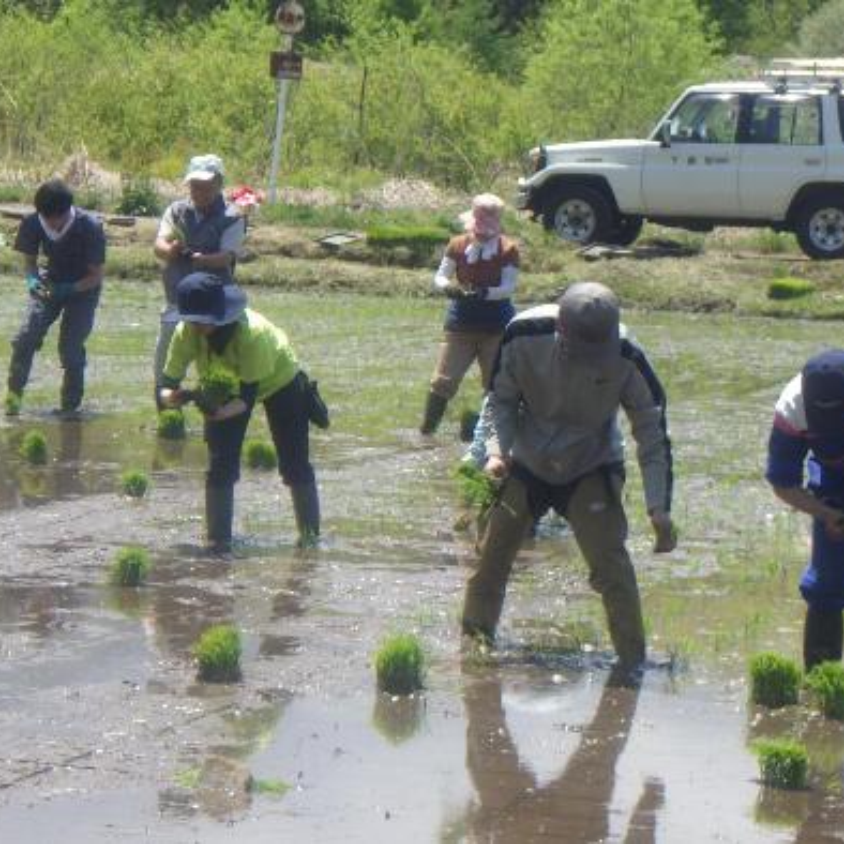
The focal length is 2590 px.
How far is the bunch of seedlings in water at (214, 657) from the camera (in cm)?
957.8
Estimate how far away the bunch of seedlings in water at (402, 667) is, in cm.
946.1
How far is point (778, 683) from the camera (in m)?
9.414
